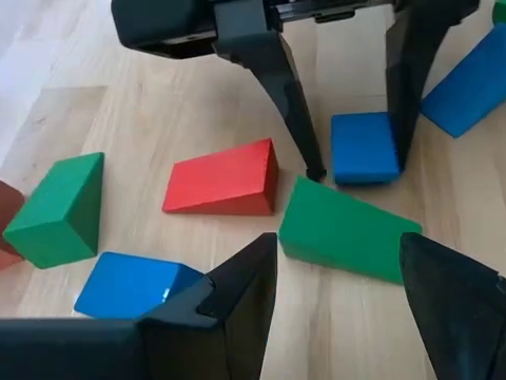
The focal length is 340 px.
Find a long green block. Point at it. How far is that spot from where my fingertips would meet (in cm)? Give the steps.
Where the fingertips would meet: at (335, 253), depth ≈ 11.0 cm
Long green block: at (339, 233), depth ≈ 14.8 cm
Forward = object depth - fingertip depth = 14.8 - 11.0 = 3.8 cm
Right of the fingertips ≈ 0.5 cm
Down from the fingertips ≈ -0.2 cm
Distance = √(forward² + right² + down²) = √(3.8² + 0.5² + (-0.2)²) = 3.8 cm
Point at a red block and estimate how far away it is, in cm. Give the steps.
Pixel: (222, 183)
Opposite edges: (220, 152), (220, 213)
Apparent size = 213 - 152 = 61 px
Physical size ≈ 3.1 cm
Distance = focal length × physical size / apparent size = 340 × 3.1 / 61 = 17.3 cm
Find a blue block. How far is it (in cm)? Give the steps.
Pixel: (492, 73)
Opposite edges: (464, 59), (505, 100)
Apparent size = √((505 - 464)² + (100 - 59)²) = 58 px
Physical size ≈ 3.2 cm
Distance = focal length × physical size / apparent size = 340 × 3.2 / 58 = 18.8 cm
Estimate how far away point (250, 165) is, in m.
0.159
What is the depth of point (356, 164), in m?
0.165
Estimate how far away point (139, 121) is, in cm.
20.8
